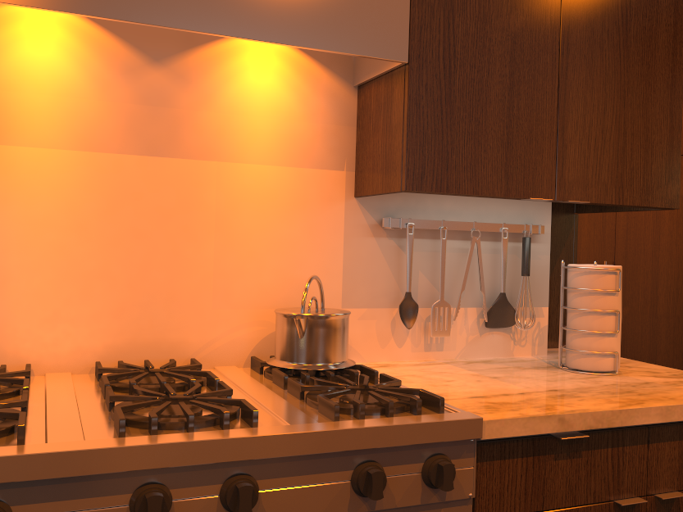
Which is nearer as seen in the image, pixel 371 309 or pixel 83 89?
pixel 83 89

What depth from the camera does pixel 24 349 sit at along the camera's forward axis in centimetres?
170

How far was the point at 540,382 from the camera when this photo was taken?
179 cm

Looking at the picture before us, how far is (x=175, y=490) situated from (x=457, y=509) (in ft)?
1.77

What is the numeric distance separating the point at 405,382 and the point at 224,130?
78cm

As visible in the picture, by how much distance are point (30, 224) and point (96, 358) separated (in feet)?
1.15

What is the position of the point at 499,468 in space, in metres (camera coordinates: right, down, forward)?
(0.31, 0.42, 1.43)

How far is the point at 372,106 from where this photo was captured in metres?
1.90

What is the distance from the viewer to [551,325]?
242 centimetres

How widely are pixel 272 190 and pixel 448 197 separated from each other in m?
0.53

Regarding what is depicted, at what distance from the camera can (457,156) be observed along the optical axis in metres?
1.77

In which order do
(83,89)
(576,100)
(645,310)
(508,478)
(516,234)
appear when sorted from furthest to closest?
(645,310)
(516,234)
(576,100)
(83,89)
(508,478)

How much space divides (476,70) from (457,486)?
99 centimetres

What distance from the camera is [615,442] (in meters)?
1.54

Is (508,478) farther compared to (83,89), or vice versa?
(83,89)

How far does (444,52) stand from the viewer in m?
1.75

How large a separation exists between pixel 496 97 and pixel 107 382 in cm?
113

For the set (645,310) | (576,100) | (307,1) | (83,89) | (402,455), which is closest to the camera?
(402,455)

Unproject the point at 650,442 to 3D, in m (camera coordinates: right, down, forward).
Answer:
(0.68, 0.41, 1.58)

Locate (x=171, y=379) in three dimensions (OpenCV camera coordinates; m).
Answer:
(-0.38, 0.28, 1.67)

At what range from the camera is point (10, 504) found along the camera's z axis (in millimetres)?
1094

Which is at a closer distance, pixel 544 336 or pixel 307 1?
pixel 307 1

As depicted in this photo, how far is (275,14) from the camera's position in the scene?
158cm
